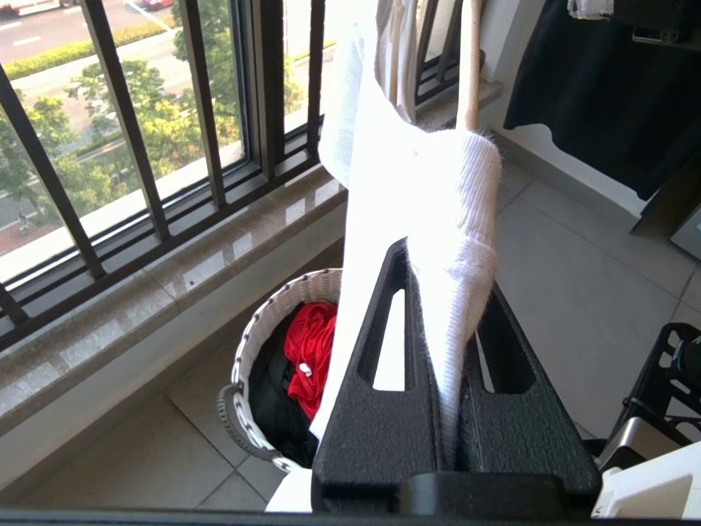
Depth estimate for the spot at (248, 162), please. In cm, please. Tell me briefly.
Answer: Close to 104.5cm.
Depth estimate for the spot at (602, 52), please. In cm, please. Tell me briefly.
Answer: Close to 68.7cm.
Depth estimate for the spot at (95, 342), please. In cm, please. Tell me briefly.
Answer: Close to 81.7cm.
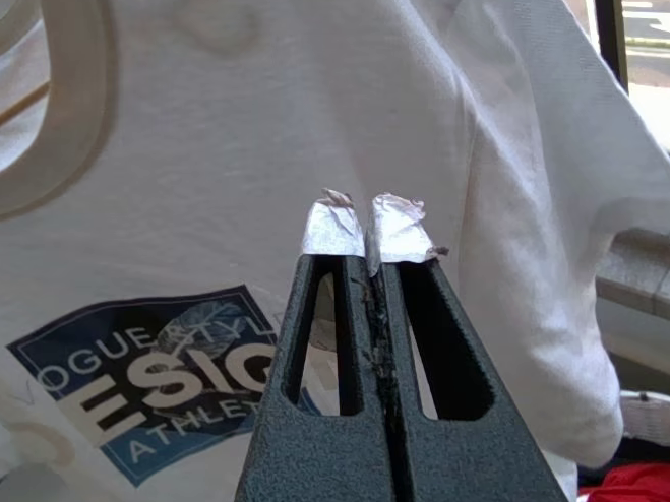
Depth estimate for the spot at (644, 450), please. In cm, please. Tell me briefly.
Answer: Close to 69.7cm.
Depth estimate for the spot at (46, 97), please. In cm, please. Tell me briefly.
Answer: Close to 24.6cm.
Depth estimate for the spot at (231, 238), please. In cm, please. Tell me briefly.
Answer: Close to 27.5cm.
